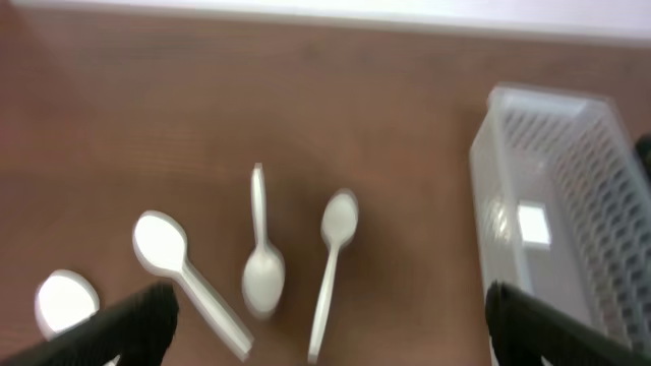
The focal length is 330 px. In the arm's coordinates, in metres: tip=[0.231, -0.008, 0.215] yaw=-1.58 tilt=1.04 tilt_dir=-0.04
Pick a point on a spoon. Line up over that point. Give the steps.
Spoon: at (338, 224)
Where the gripper would land: below the image
Offset right in the image ≈ 0.024 m
Offset up in the image ≈ 0.135 m
Image right, in the arm's axes = (cos(yaw), sin(yaw)) = (cos(-1.58), sin(-1.58)) = (-0.009, -1.000)
Image up, in the arm's axes = (-sin(yaw), cos(yaw)) = (1.000, -0.009)
Move = offset right × image right + offset up × image up = 0.024 × (-0.009, -1.000) + 0.135 × (1.000, -0.009) = (0.135, -0.025) m
Goal = tip + move = (0.231, -0.008) + (0.135, -0.025) = (0.366, -0.033) m
Length of the move = √(0.135² + (-0.025)²) = 0.137 m
Already lined up (within 0.02 m)? 0.137 ≥ 0.02, so no
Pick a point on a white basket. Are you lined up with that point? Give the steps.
White basket: at (554, 166)
Where the gripper would land: below the image
Offset right in the image ≈ 0.288 m
Offset up in the image ≈ 0.218 m
Image right, in the arm's axes = (cos(yaw), sin(yaw)) = (cos(-1.58), sin(-1.58)) = (-0.009, -1.000)
Image up, in the arm's axes = (-sin(yaw), cos(yaw)) = (1.000, -0.009)
Move = offset right × image right + offset up × image up = 0.288 × (-0.009, -1.000) + 0.218 × (1.000, -0.009) = (0.215, -0.290) m
Goal = tip + move = (0.231, -0.008) + (0.215, -0.290) = (0.446, -0.298) m
Length of the move = √(0.215² + (-0.290)²) = 0.361 m
Lined up (within 0.02 m)? 0.361 ≥ 0.02, so no
